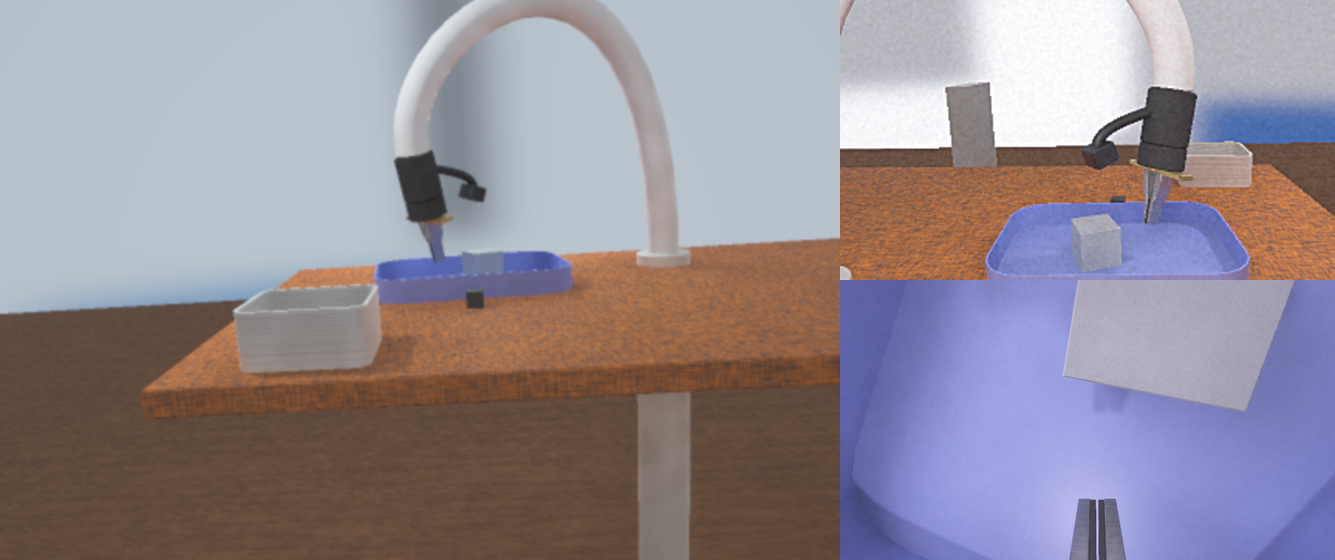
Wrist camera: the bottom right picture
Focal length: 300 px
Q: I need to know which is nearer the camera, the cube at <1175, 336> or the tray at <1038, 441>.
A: the cube
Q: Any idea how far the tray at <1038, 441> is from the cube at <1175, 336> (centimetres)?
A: 8.6 centimetres
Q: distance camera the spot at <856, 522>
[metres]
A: 0.154 metres
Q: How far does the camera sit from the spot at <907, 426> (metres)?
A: 0.144 metres
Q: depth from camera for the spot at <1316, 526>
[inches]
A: 5.5 inches
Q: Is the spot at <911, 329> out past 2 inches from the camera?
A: yes
